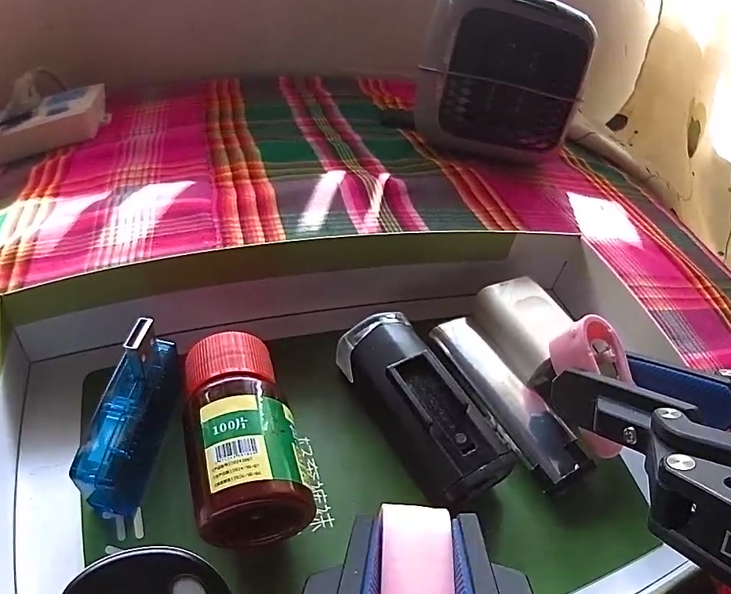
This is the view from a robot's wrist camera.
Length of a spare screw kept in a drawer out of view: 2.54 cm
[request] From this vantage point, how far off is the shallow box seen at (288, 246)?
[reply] ~16.8 cm
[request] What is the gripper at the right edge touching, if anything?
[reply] A pink ring-shaped object
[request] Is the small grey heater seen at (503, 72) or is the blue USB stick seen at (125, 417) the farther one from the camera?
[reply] the small grey heater
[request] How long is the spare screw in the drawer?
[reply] The spare screw is 2.54 cm long.
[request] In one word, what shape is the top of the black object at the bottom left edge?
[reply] Round
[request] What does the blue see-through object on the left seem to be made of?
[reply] It seems to be made of translucent plastic.
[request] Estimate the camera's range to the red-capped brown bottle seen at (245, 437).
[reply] ~11.2 cm
